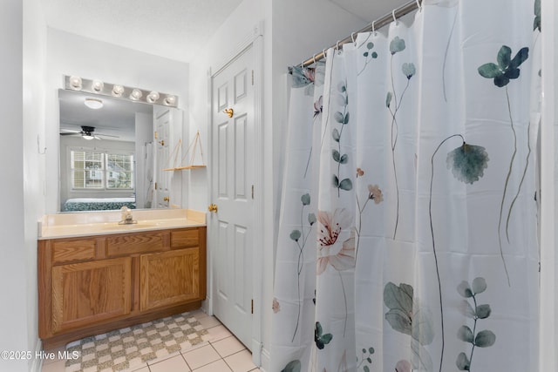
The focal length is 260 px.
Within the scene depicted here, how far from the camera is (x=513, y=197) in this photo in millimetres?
790

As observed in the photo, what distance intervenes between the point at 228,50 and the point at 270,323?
6.57 feet

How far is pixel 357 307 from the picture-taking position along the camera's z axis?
4.00 feet

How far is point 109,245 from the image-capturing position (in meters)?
2.01

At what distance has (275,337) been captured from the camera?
1.43 meters

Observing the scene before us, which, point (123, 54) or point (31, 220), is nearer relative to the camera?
point (31, 220)

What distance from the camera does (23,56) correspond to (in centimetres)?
133

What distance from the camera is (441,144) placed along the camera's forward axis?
0.90 meters

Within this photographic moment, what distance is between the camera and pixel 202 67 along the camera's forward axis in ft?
8.38

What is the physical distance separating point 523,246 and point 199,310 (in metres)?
2.45

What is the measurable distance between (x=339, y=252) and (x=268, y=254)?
0.53 m

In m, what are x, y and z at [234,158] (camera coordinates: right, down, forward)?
(-0.34, -0.22, 2.04)

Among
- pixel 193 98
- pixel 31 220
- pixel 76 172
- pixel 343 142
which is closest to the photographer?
pixel 343 142

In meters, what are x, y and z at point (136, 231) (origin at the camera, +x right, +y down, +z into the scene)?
(-1.14, 0.36, 2.12)

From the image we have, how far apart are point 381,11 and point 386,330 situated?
211 cm

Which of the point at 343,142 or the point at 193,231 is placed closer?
the point at 343,142

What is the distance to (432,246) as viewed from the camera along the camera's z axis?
34.4 inches

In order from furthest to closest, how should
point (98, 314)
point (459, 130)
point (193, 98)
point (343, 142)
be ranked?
point (193, 98), point (98, 314), point (343, 142), point (459, 130)

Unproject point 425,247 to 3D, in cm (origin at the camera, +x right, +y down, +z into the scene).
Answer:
(49, 21, 88)

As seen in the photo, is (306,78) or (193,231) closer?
(306,78)

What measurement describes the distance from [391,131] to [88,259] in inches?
86.0

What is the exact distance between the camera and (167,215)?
2762 millimetres

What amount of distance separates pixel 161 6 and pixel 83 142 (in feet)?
4.46
